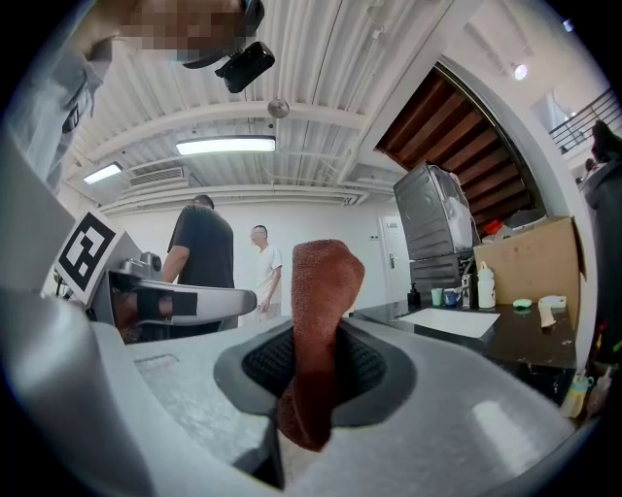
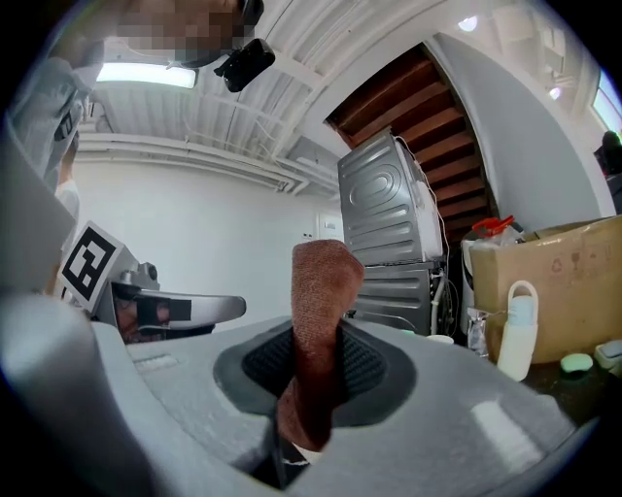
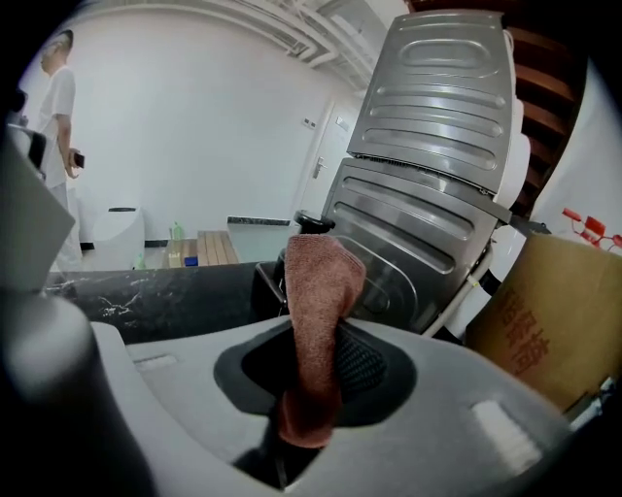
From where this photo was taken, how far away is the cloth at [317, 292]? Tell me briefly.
Maybe 0.09 m.
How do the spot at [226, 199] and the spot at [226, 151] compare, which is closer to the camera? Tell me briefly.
Closer: the spot at [226, 151]
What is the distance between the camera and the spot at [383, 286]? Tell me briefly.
The spot at [383, 286] sits about 0.41 m away.
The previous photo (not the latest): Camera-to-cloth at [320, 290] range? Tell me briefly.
Roughly 0.09 m.
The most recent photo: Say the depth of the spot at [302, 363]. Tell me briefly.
Maybe 0.08 m.
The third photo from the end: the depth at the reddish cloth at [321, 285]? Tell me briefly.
That's 0.09 m.
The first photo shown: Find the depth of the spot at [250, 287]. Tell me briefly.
It's 2.28 m away.
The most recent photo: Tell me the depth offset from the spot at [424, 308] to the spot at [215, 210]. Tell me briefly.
Around 1.22 m deeper.
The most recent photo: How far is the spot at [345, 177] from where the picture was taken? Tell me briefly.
It's 0.49 m away.
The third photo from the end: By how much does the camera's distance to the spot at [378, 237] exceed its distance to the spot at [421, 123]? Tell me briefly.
Roughly 1.77 m.
